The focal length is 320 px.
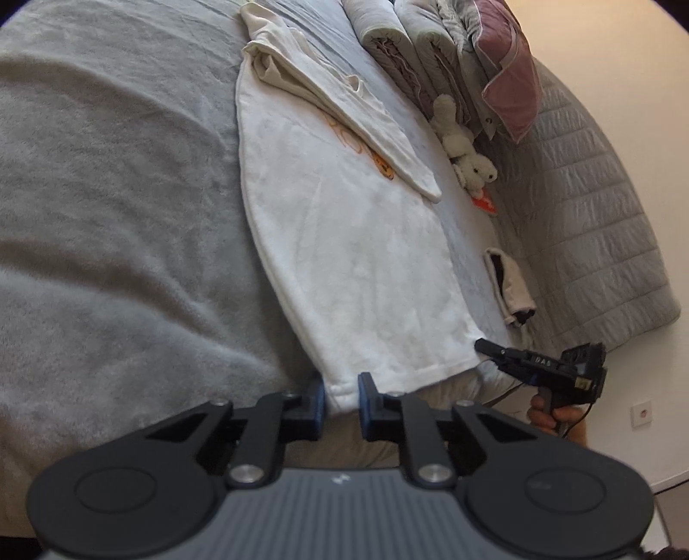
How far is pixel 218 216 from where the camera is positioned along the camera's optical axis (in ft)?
0.509

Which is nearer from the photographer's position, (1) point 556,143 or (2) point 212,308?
(2) point 212,308

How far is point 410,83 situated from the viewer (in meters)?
0.801

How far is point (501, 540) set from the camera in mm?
38

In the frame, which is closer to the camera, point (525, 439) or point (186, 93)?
point (525, 439)

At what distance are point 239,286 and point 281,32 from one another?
29.6cm

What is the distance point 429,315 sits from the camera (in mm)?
319

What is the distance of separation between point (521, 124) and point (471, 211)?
393 millimetres

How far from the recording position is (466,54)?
63.5 centimetres

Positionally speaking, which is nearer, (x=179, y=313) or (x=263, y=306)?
(x=179, y=313)

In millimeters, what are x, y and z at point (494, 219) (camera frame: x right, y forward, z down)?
(517, 963, -280)

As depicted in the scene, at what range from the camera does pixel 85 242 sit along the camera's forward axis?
9.5 centimetres

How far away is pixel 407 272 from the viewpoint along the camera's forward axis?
1.012ft

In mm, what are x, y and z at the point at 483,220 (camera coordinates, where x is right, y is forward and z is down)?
(433, 881, -251)

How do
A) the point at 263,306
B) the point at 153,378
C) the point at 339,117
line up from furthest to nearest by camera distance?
the point at 339,117
the point at 263,306
the point at 153,378

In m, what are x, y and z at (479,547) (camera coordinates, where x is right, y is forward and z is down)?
(0.023, 0.038, 0.040)

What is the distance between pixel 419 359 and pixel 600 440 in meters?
1.113

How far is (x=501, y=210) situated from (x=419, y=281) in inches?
34.24

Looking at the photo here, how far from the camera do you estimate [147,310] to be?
111 millimetres

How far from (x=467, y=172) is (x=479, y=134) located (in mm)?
433

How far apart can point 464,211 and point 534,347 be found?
46.7 centimetres

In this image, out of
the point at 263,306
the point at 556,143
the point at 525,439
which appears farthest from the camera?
the point at 556,143

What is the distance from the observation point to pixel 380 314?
0.774 ft
